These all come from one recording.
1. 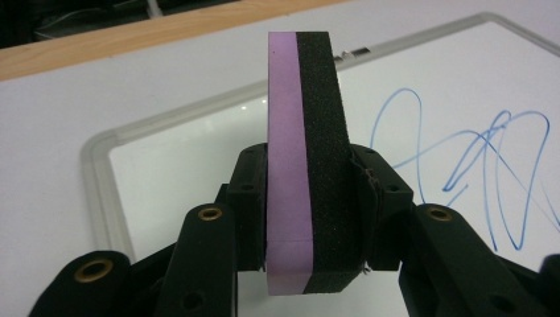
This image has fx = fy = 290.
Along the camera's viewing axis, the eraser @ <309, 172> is 8.7 centimeters out.
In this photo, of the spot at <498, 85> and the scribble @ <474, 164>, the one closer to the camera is the scribble @ <474, 164>.
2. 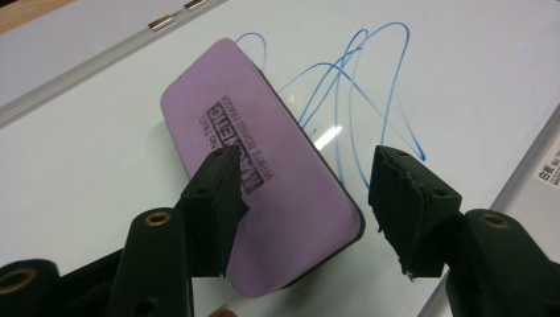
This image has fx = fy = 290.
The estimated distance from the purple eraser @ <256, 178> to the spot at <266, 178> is 0.4 centimeters.
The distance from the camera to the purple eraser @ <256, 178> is 10.9 centimeters.
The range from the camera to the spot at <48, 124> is 17.6 centimeters.
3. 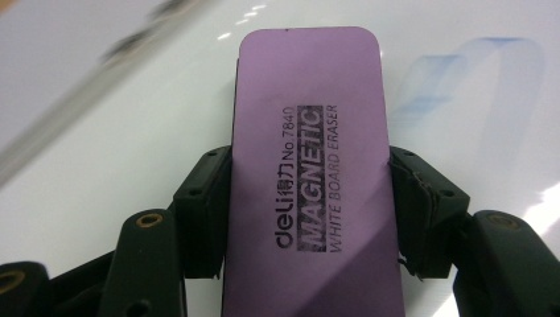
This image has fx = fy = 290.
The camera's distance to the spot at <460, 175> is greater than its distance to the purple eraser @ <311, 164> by 2.8 centimeters.
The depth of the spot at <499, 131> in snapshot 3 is 11.4 centimeters.
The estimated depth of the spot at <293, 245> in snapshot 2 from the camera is 9.4 centimeters.
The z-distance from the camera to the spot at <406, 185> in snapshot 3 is 7.5 centimeters.
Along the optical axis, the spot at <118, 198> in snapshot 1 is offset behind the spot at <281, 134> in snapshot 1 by 8.4 centimeters.
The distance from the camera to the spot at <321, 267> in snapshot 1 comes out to 7.5 centimeters.
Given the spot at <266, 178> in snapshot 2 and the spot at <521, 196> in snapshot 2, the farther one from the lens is the spot at <521, 196> in snapshot 2.
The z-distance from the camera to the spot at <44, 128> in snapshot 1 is 22.2 centimeters.
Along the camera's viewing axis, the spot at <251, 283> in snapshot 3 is 7.6 centimeters out.
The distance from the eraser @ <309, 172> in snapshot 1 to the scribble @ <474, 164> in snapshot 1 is 17.7 centimeters.
